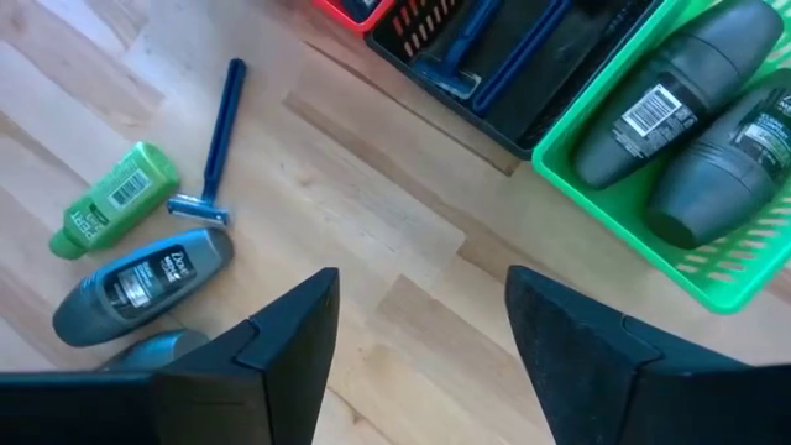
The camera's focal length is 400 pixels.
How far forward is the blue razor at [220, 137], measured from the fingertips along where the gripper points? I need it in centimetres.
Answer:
18.5
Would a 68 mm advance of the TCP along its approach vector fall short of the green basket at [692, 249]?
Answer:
yes
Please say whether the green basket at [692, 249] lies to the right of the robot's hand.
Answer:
yes
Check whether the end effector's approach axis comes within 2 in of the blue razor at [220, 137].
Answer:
no
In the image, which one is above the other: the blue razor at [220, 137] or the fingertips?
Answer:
the blue razor at [220, 137]
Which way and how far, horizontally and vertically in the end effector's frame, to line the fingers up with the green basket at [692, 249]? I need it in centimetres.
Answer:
14.0 to the right, then 2.8 down
